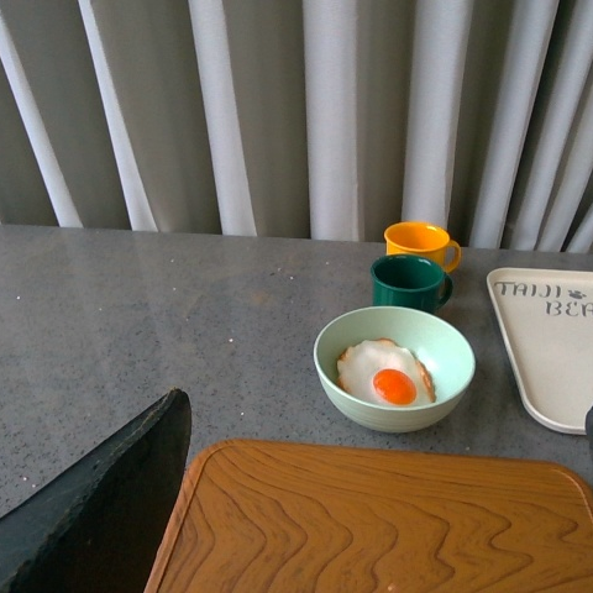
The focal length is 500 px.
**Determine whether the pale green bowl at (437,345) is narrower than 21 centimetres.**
Yes

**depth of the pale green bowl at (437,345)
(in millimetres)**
437 millimetres

